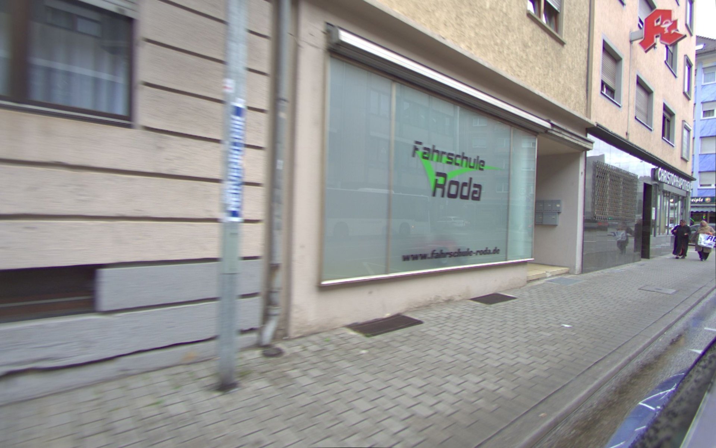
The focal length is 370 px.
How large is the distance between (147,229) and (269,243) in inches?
47.9

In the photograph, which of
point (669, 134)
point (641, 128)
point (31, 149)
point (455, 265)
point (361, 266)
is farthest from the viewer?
point (669, 134)

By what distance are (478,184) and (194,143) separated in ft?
15.2

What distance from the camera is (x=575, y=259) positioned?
378 inches

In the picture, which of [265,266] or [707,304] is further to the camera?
[707,304]

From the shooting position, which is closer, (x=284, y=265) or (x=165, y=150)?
(x=165, y=150)

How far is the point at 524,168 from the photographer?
7.59m

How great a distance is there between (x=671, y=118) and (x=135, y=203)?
2197cm

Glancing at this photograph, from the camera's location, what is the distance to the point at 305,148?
410cm

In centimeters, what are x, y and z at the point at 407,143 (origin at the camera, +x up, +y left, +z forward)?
(109, -81, 554)

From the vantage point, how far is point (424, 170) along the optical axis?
556cm

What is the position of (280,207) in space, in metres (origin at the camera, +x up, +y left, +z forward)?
(0.12, 0.78, 3.95)

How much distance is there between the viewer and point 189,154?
3309 mm

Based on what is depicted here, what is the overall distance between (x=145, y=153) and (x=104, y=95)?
0.83m

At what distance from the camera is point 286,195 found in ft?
13.6

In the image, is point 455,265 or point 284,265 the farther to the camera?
point 455,265

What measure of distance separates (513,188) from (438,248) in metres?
2.65

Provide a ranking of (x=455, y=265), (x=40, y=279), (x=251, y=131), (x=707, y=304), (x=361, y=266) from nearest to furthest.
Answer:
(x=40, y=279) < (x=251, y=131) < (x=361, y=266) < (x=455, y=265) < (x=707, y=304)

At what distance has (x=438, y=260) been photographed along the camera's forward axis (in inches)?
224

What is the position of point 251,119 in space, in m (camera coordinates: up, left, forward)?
(0.95, 1.00, 3.65)

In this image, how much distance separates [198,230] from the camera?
11.0 feet

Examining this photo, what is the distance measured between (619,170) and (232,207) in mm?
12402

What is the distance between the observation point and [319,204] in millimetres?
4252
